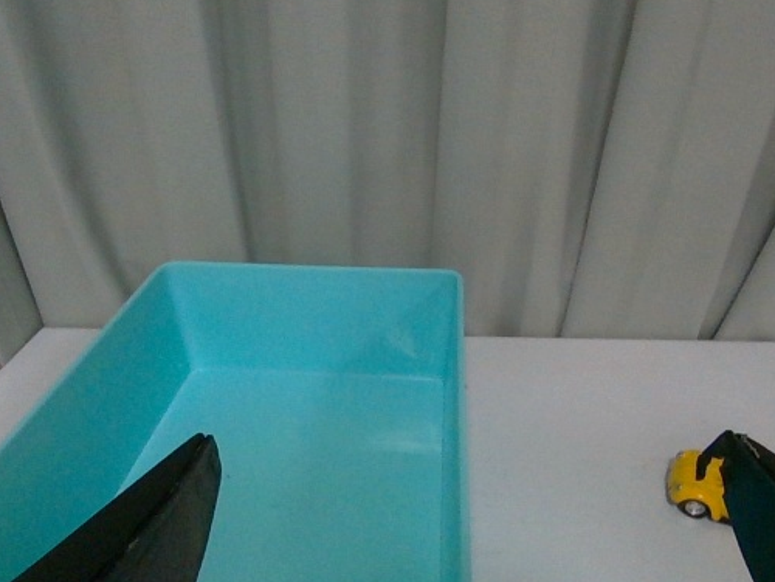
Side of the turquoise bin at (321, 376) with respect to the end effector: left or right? left
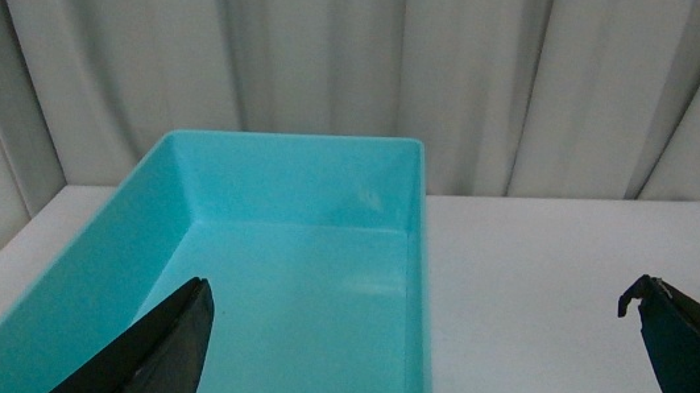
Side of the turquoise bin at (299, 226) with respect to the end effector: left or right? left
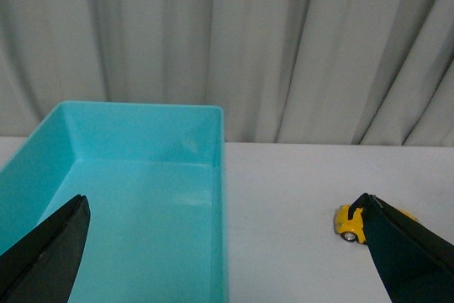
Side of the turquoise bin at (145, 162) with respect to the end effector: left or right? left
